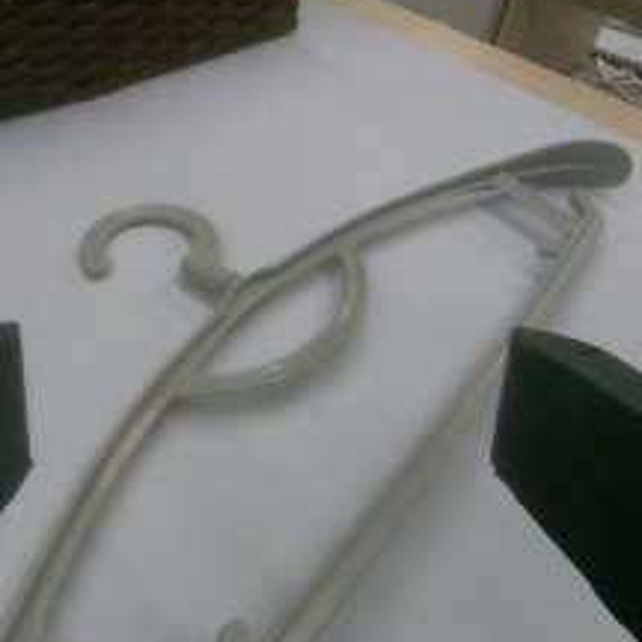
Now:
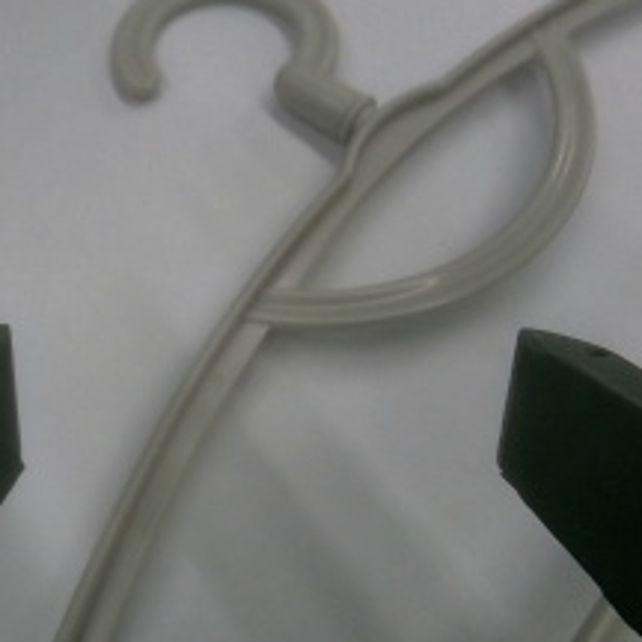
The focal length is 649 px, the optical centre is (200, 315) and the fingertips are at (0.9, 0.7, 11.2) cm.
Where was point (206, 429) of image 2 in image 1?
[126, 461]
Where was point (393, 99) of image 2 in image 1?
[251, 272]
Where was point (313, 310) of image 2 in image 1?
[200, 386]
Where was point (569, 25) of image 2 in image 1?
[356, 237]
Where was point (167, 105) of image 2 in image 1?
[113, 281]
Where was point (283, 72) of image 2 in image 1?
[186, 260]
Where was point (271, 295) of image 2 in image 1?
[173, 379]
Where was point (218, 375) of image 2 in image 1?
[140, 421]
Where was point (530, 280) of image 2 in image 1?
[334, 374]
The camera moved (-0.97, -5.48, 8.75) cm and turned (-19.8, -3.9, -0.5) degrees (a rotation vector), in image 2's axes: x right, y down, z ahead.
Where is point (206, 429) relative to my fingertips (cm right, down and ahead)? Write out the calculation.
In image 1: (126, 461)
Lens distortion: small
Without the rotation = (126, 461) rotated by (19.8, 3.9, 0.5) degrees = (171, 233)
Parallax in y = 233 - 429 = -196 px
Pixels from centre = 233 - 315 = -82 px
Depth = (focal length * move down - pixels from centre * move ahead) / parallax = (649 * (-5.48) - (-82) * 8.75) / (-196) = (-3556.52 - (-717.5)) / (-196) = -2839.02 / (-196) = 14.5 cm
Right of the camera = (x - centre x) * depth / focal length = (206 - 200) * 14.5 / 649 = 0.1 cm
Down from the camera = (y - centre y) * depth / focal length = (429 - 315) * 14.5 / 649 = 2.5 cm
Offset = (right, down, depth) - fingertips = (0.1, 2.5, 14.5) - (0.9, 0.7, 11.2) = (-0.8, 1.8, 3.3) cm
Is that point where the fingertips would close? no
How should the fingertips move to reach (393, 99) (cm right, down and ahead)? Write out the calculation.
In image 1: (251, 272)
Lens distortion: small
Without the rotation = (251, 272) rotated by (19.8, 3.9, 0.5) degrees = (304, 31)
Parallax in x = 304 - 393 = -89 px
Pixels from centre = 304 - 200 = 104 px
Depth = (focal length * move right - pixels from centre * move ahead) / parallax = (649 * (-0.97) - 104 * 8.75) / (-89) = (-629.53 - 910) / (-89) = -1539.53 / (-89) = 17.3 cm
Right of the camera = (x - centre x) * depth / focal length = (393 - 200) * 17.3 / 649 = 5.1 cm
Down from the camera = (y - centre y) * depth / focal length = (99 - 315) * 17.3 / 649 = -5.8 cm
Offset = (right, down, depth) - fingertips = (5.1, -5.8, 17.3) - (0.9, 0.7, 11.2) = (4.2, -6.5, 6.1) cm
Is that point where the fingertips would close? no
